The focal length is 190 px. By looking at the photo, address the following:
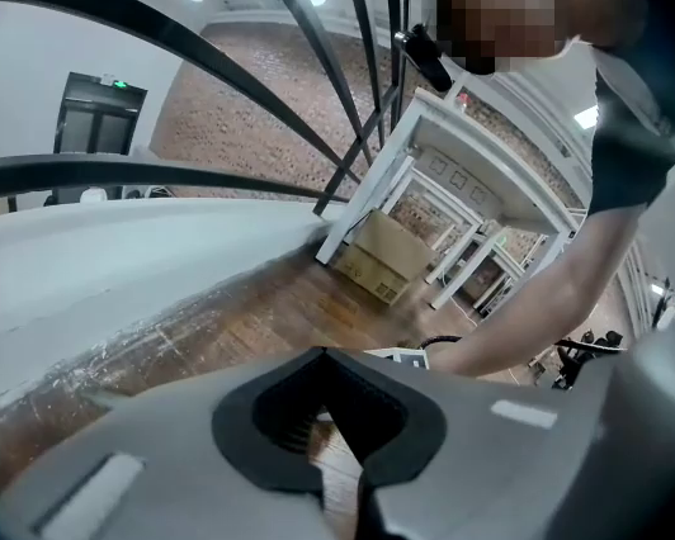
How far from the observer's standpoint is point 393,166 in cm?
98.6

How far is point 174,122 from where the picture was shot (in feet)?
8.511

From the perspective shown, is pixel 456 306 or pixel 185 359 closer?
pixel 185 359

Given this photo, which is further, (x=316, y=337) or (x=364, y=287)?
(x=364, y=287)

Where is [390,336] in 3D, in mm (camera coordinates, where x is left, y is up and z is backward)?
(-181, -228, -636)

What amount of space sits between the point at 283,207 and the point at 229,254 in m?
0.457

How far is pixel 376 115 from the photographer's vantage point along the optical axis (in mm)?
775

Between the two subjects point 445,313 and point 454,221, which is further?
point 454,221

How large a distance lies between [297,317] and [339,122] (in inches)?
104.24

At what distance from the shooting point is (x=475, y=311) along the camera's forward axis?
2.229 m

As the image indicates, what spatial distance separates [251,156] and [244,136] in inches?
15.81

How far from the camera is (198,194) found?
9.721 ft

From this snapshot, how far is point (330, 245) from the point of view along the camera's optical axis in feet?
2.455

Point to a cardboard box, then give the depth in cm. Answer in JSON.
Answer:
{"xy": [390, 254], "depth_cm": 72.5}

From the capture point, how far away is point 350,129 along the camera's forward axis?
213.3 cm

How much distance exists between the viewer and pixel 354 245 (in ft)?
2.472

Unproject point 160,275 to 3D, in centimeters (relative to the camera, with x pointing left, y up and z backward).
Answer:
(29.9, -1.4, -25.0)

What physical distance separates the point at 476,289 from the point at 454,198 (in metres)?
1.583
